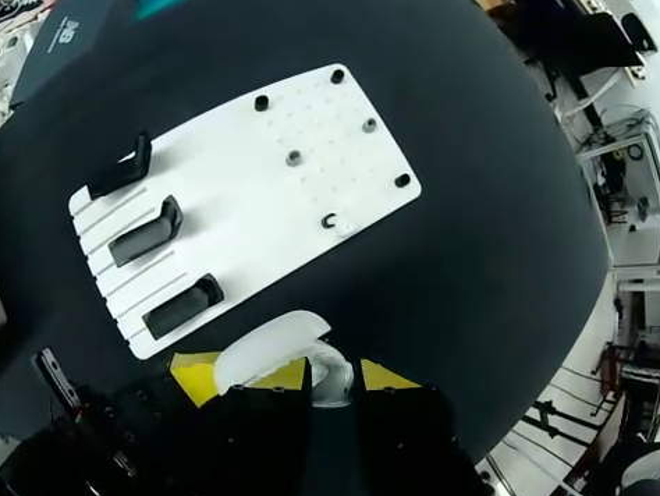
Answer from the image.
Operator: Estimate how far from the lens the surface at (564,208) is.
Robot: Estimated at 352 millimetres.
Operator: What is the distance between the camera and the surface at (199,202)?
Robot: The depth is 217 millimetres.
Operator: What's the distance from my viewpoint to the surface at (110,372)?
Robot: The camera is 192 millimetres from the surface at (110,372).
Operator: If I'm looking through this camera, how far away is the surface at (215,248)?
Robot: It's roughly 219 millimetres from the lens.
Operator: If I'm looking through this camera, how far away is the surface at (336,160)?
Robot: The camera is 249 millimetres from the surface at (336,160).
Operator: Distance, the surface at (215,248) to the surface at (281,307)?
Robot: roughly 72 millimetres
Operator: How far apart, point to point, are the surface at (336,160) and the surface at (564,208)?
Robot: Best guess: 378 millimetres.
